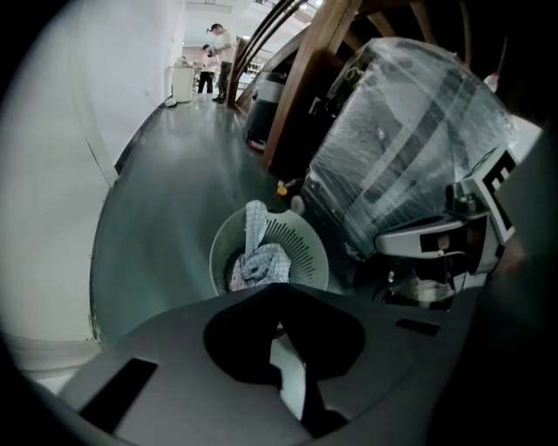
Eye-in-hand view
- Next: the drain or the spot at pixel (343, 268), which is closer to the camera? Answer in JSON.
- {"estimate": null}
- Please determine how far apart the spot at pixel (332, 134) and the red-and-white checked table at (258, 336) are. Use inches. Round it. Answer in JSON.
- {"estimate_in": null}
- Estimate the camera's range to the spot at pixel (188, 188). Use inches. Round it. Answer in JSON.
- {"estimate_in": 28}
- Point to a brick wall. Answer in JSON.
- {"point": null}
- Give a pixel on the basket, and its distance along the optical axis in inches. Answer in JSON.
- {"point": [308, 252], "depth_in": 18}
